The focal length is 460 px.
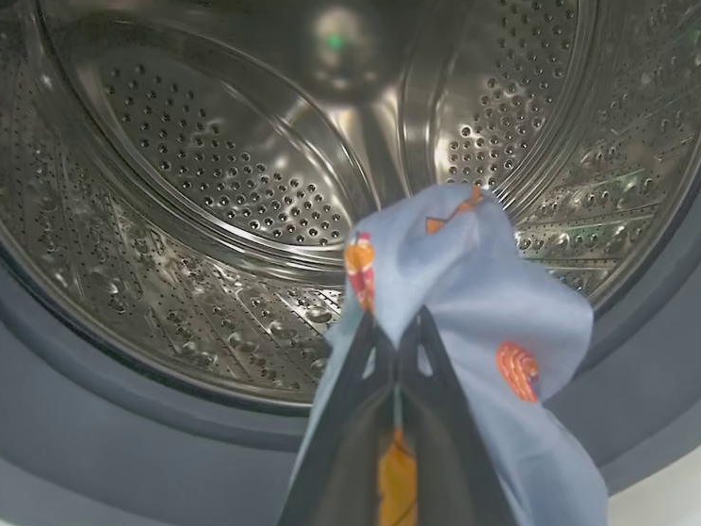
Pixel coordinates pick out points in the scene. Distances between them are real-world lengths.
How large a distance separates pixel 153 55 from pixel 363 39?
170 millimetres

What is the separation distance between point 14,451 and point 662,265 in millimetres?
261

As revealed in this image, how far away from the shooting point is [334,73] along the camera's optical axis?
0.39 metres

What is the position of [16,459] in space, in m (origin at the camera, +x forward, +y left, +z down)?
(0.164, 0.109, 0.064)

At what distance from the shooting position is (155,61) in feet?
1.25

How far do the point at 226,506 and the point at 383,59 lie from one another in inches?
13.34

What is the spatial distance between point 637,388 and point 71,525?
0.712ft

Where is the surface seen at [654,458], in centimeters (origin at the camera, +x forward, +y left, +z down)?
(16.7, -11.5, 7.5)

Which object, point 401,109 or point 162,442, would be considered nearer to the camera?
point 162,442

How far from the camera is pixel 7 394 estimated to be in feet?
0.57

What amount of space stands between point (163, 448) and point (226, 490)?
3.3 cm

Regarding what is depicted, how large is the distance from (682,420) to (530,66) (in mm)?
339

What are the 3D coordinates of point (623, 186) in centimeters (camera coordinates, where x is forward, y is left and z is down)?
(35.7, -22.7, -6.4)

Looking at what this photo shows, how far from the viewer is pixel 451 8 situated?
36.3 centimetres

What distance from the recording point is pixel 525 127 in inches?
16.90

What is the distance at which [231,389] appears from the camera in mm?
263

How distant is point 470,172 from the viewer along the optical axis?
0.45 m

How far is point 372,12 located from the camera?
1.182 ft

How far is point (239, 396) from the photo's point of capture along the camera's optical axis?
261mm
